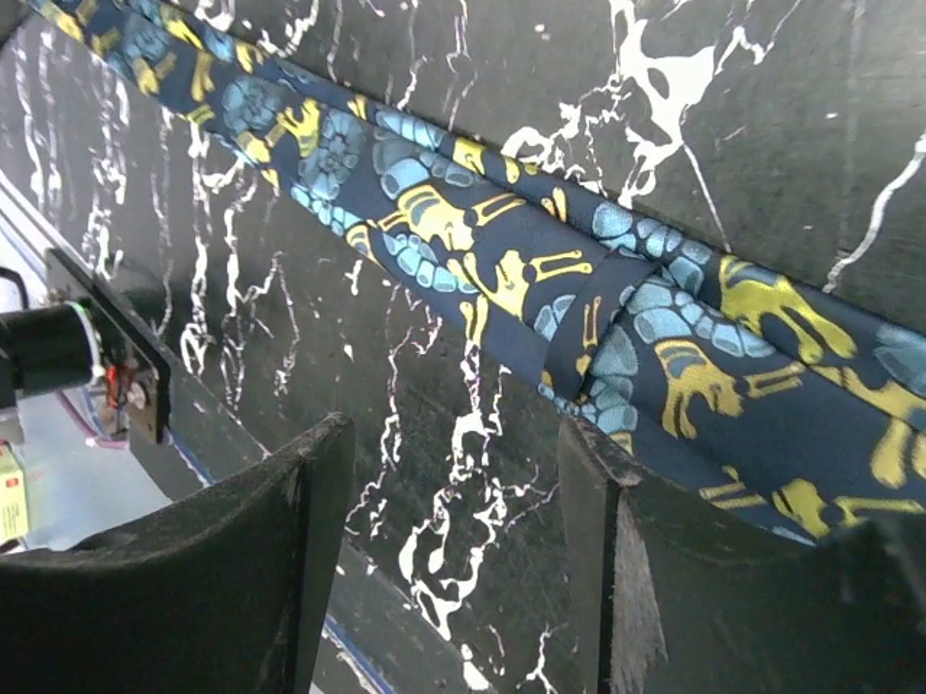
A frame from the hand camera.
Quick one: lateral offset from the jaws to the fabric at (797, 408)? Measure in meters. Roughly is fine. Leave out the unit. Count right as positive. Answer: 0.08
